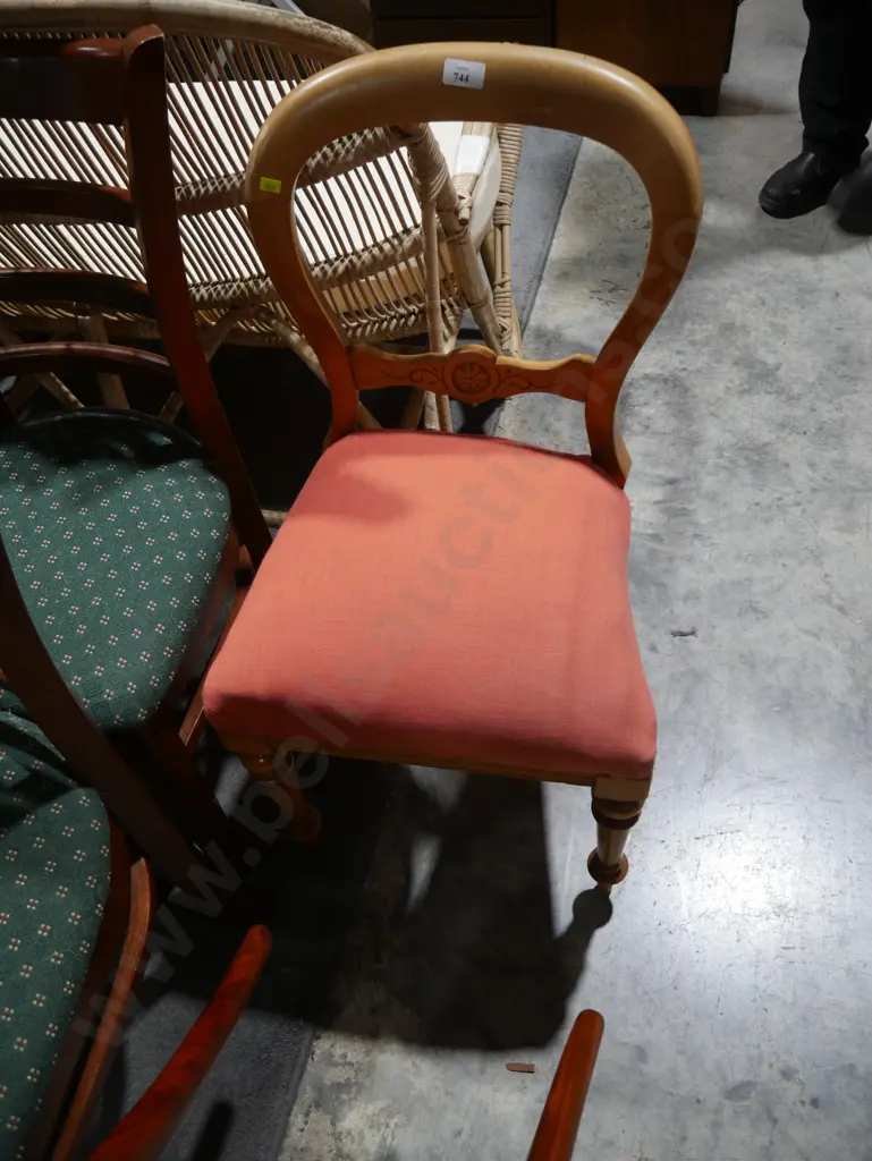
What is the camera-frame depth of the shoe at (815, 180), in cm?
239.0
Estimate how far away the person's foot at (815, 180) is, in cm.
239.0
